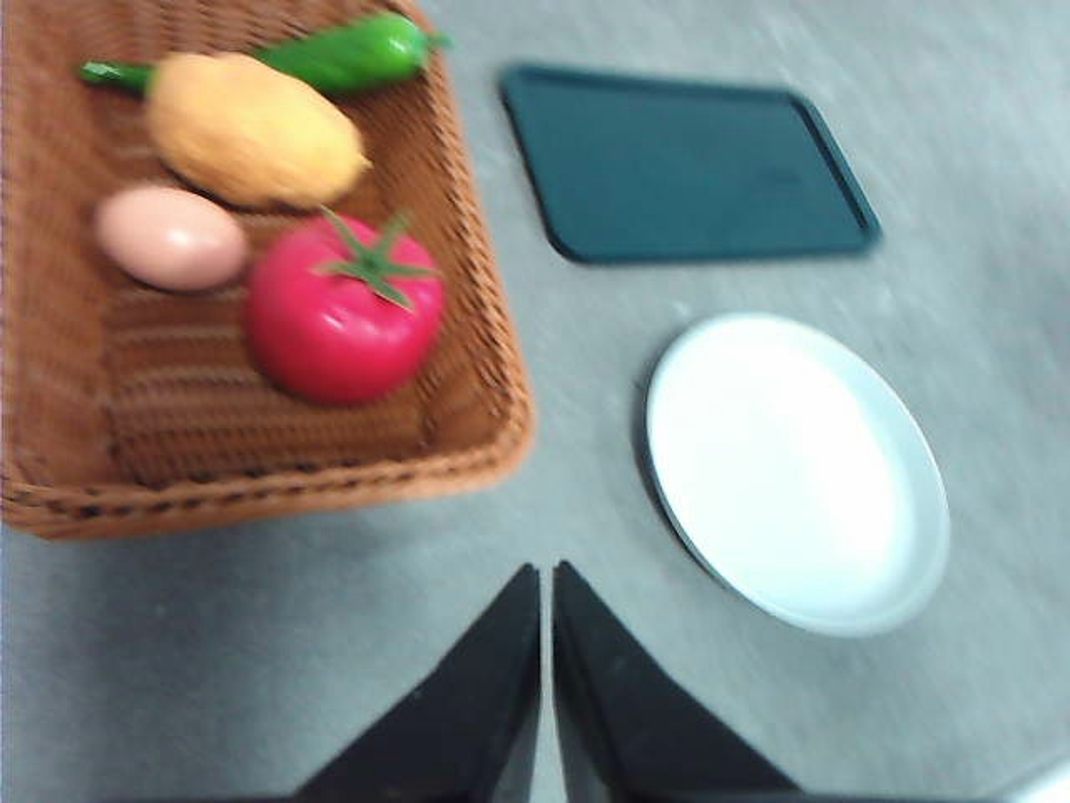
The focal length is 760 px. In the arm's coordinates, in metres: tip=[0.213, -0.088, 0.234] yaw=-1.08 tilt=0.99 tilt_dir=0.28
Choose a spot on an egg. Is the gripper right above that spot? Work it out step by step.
Egg: pixel (176, 241)
Where the gripper would land: (383, 782)
Gap right in the image ≈ -0.118 m
Gap up in the image ≈ 0.193 m
Image right, in the arm's axes = (cos(yaw), sin(yaw)) = (cos(-1.08), sin(-1.08)) = (0.471, -0.882)
Image up, in the arm's axes = (-sin(yaw), cos(yaw)) = (0.882, 0.471)
Move = gap right × image right + gap up × image up = -0.118 × (0.471, -0.882) + 0.193 × (0.882, 0.471) = (0.115, 0.195) m
Goal = tip + move = (0.213, -0.088) + (0.115, 0.195) = (0.328, 0.107) m
Length of the move = √(0.115² + 0.195²) = 0.226 m
Lined up (within 0.02 m)? 0.226 ≥ 0.02, so no
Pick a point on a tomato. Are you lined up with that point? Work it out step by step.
Tomato: pixel (343, 305)
Where the gripper would land: (383, 782)
Gap right in the image ≈ -0.046 m
Gap up in the image ≈ 0.152 m
Image right, in the arm's axes = (cos(yaw), sin(yaw)) = (cos(-1.08), sin(-1.08)) = (0.471, -0.882)
Image up, in the arm's axes = (-sin(yaw), cos(yaw)) = (0.882, 0.471)
Move = gap right × image right + gap up × image up = -0.046 × (0.471, -0.882) + 0.152 × (0.882, 0.471) = (0.112, 0.112) m
Goal = tip + move = (0.213, -0.088) + (0.112, 0.112) = (0.325, 0.024) m
Length of the move = √(0.112² + 0.112²) = 0.158 m
Lined up (within 0.02 m)? 0.158 ≥ 0.02, so no
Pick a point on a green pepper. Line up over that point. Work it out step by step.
Green pepper: pixel (373, 51)
Where the gripper would land: (383, 782)
Gap right in the image ≈ -0.054 m
Gap up in the image ≈ 0.315 m
Image right, in the arm's axes = (cos(yaw), sin(yaw)) = (cos(-1.08), sin(-1.08)) = (0.471, -0.882)
Image up, in the arm's axes = (-sin(yaw), cos(yaw)) = (0.882, 0.471)
Move = gap right × image right + gap up × image up = -0.054 × (0.471, -0.882) + 0.315 × (0.882, 0.471) = (0.252, 0.196) m
Goal = tip + move = (0.213, -0.088) + (0.252, 0.196) = (0.465, 0.108) m
Length of the move = √(0.252² + 0.196²) = 0.319 m
Lined up before the move (within 0.02 m)? 0.319 ≥ 0.02, so no
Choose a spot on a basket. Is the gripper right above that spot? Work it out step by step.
Basket: pixel (146, 427)
Where the gripper would land: (383, 782)
Gap right in the image ≈ -0.116 m
Gap up in the image ≈ 0.127 m
Image right, in the arm's axes = (cos(yaw), sin(yaw)) = (cos(-1.08), sin(-1.08)) = (0.471, -0.882)
Image up, in the arm's axes = (-sin(yaw), cos(yaw)) = (0.882, 0.471)
Move = gap right × image right + gap up × image up = -0.116 × (0.471, -0.882) + 0.127 × (0.882, 0.471) = (0.057, 0.162) m
Goal = tip + move = (0.213, -0.088) + (0.057, 0.162) = (0.270, 0.074) m
Length of the move = √(0.057² + 0.162²) = 0.172 m
Lined up (within 0.02 m)? 0.172 ≥ 0.02, so no
